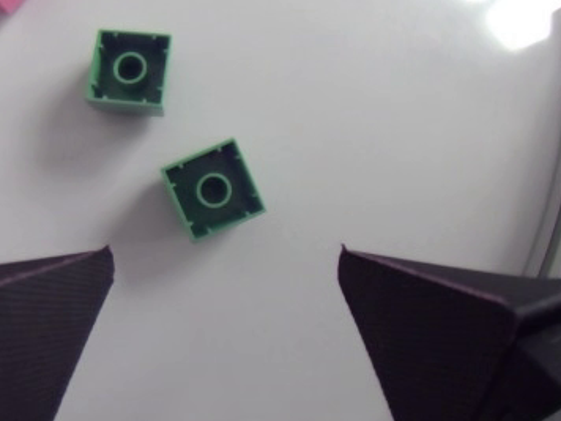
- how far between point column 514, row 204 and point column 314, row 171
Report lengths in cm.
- Roughly 15.8 centimeters in a straight line.
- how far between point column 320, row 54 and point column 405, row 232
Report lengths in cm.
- Roughly 10.3 centimeters in a straight line.
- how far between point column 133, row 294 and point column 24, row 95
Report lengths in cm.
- Roughly 10.6 centimeters in a straight line.
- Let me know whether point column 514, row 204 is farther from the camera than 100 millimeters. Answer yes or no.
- yes
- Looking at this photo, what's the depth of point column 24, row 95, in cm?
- The depth is 12.7 centimeters.
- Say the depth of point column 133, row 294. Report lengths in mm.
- 148 millimeters.
